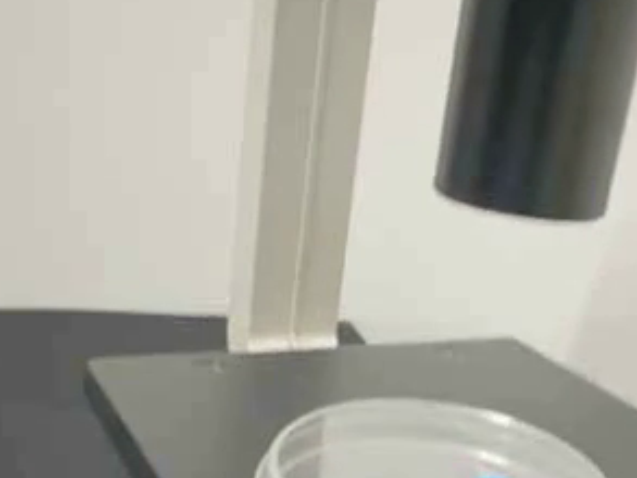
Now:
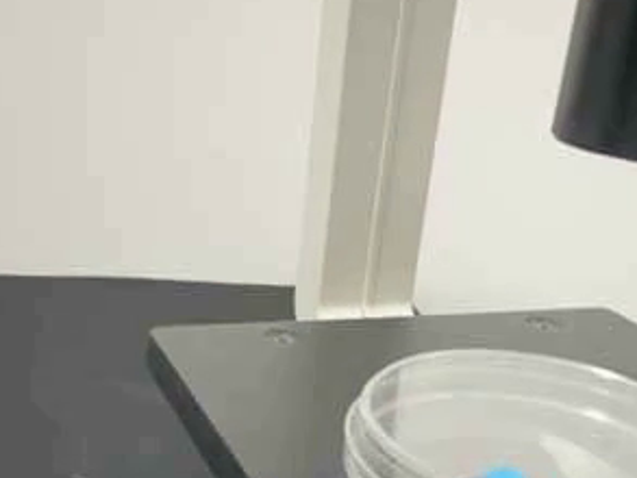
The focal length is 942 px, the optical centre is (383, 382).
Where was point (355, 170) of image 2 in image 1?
[280, 210]
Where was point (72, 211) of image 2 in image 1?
[15, 244]
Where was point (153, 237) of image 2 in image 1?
[95, 270]
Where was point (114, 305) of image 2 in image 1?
[56, 335]
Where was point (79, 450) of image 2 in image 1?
out of view
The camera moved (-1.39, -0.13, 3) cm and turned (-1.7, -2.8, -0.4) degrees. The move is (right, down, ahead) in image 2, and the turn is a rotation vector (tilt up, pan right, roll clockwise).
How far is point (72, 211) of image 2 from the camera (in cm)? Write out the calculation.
Same point in image 1: (15, 244)
Lens distortion: small
Without the rotation = (15, 244) rotated by (1.7, 2.8, 0.4) degrees = (67, 216)
Parallax in x = 67 - 72 = -5 px, too small to triangulate
Estimated depth: about 85.4 cm
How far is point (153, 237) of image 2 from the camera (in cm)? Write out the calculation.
Same point in image 1: (95, 270)
Lens distortion: small
Without the rotation = (95, 270) rotated by (1.7, 2.8, 0.4) degrees = (144, 241)
Parallax in x = 144 - 153 = -9 px, too small to triangulate
Estimated depth: about 87.5 cm
